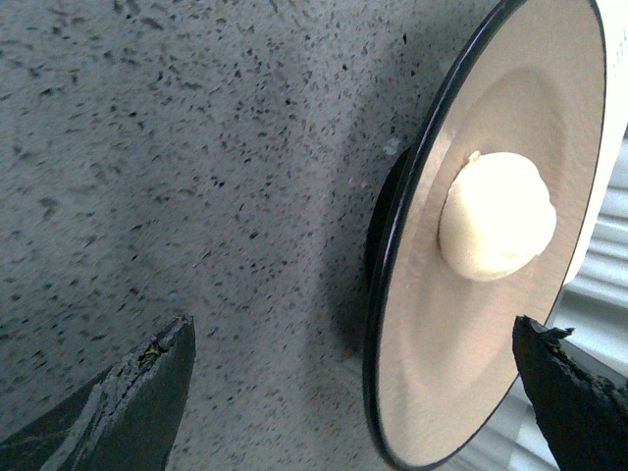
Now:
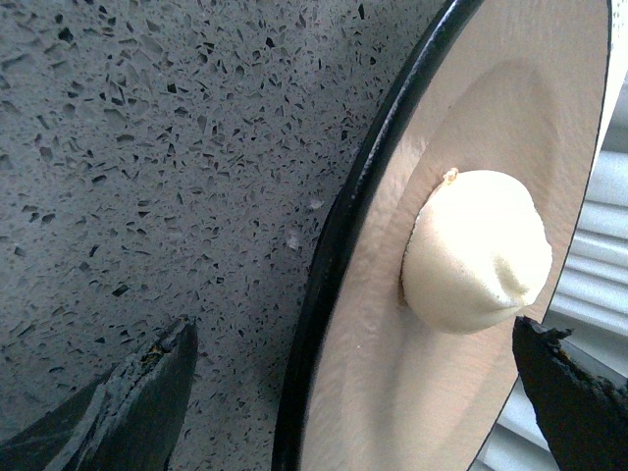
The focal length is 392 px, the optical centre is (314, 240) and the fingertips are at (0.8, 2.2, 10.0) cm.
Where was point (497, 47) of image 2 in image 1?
[508, 59]
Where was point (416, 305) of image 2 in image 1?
[449, 257]
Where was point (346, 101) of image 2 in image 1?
[394, 104]
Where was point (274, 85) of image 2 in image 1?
[345, 96]
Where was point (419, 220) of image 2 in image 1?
[451, 191]
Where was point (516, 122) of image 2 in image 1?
[528, 113]
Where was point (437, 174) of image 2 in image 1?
[464, 156]
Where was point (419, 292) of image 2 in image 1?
[451, 248]
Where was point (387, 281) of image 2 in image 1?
[427, 237]
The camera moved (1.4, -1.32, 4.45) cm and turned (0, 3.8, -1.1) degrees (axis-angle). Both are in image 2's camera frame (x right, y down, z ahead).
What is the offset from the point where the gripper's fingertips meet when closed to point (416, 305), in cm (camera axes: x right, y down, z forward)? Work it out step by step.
Same point in image 1: (449, 257)
Lens distortion: small
With the camera's turn undone = (449, 257) rotated by (0, -3.8, 1.1) degrees = (420, 259)
Shift in y = 259 − 305 = -46 px
Pixels from centre = 259 − 240 = 19 px
Depth = (focal length × move down − pixels from centre × move ahead) ÷ shift = (392 × (-1.32) − 19 × 4.45) ÷ (-46) = (-517.44 − 84.55) ÷ (-46) = -601.99 ÷ (-46) = 13.1 cm
Right of the camera = (x − centre x) × depth ÷ focal length = (416 − 314) × 13.1 ÷ 392 = 3.4 cm
Down from the camera = (y − centre y) × depth ÷ focal length = (305 − 240) × 13.1 ÷ 392 = 2.2 cm
From the fingertips = (right, down, depth) − fingertips = (3.4, 2.2, 13.1) − (0.8, 2.2, 10.0) = (2.6, 0.0, 3.1) cm
Between the fingers? no
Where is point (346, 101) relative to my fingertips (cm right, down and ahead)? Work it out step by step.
Same point in image 1: (394, 104)
Lens distortion: small
With the camera's turn undone = (394, 104) rotated by (0, -3.8, 1.1) degrees = (370, 107)
Shift in x = 370 − 346 = 24 px
Pixels from centre = 370 − 314 = 56 px
Depth = (focal length × move right − pixels from centre × move ahead) ÷ shift = (392 × 1.4 − 56 × 4.45) ÷ 24 = (548.8 − 249.2) ÷ 24 = 299.6 ÷ 24 = 12.5 cm
Right of the camera = (x − centre x) × depth ÷ focal length = (346 − 314) × 12.5 ÷ 392 = 1.0 cm
Down from the camera = (y − centre y) × depth ÷ focal length = (101 − 240) × 12.5 ÷ 392 = -4.4 cm
From the fingertips = (right, down, depth) − fingertips = (1.0, -4.4, 12.5) − (0.8, 2.2, 10.0) = (0.2, -6.6, 2.5) cm
Between the fingers? no
